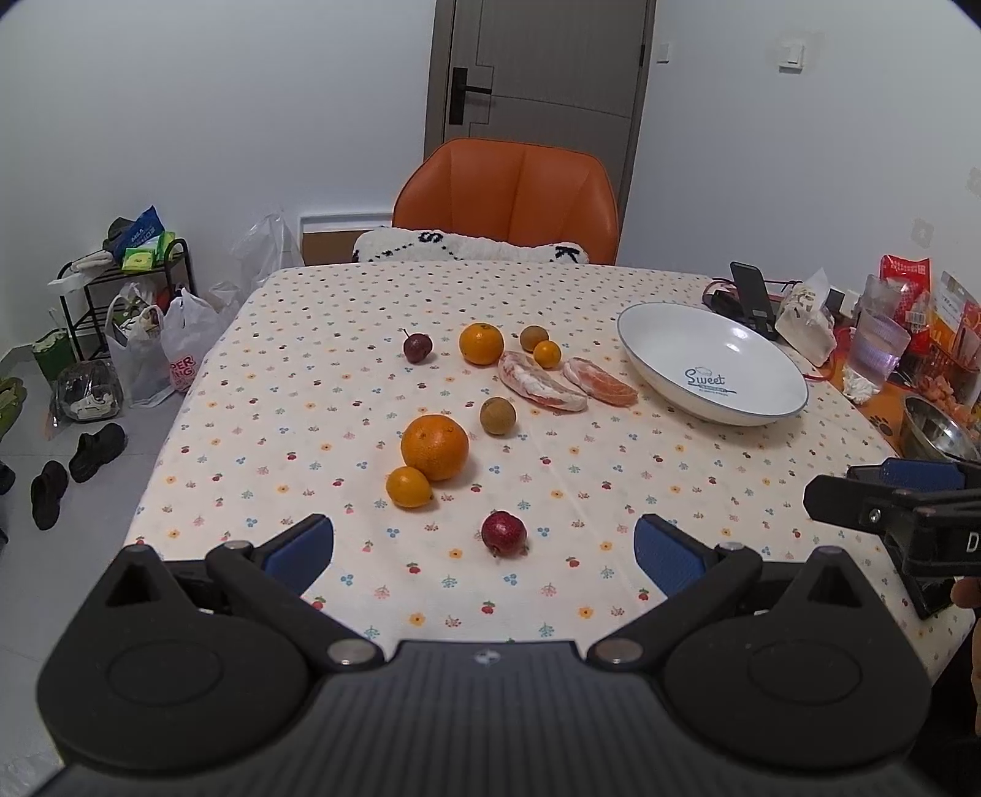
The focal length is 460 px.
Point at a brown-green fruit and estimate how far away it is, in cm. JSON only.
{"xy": [498, 416], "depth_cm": 32.9}
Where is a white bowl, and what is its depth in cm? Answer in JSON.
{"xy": [703, 361], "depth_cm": 45.3}
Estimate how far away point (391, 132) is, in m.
1.490
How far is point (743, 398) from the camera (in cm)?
40.5
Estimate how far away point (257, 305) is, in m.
0.482
